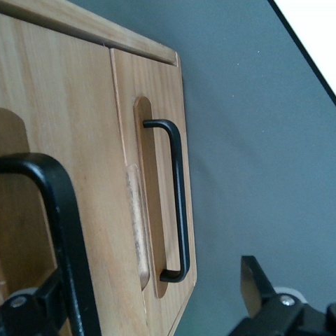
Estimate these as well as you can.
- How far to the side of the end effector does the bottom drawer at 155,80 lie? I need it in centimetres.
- Left: 1.2 centimetres.
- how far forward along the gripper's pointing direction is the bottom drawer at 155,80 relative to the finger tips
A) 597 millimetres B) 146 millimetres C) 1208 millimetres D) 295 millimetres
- B
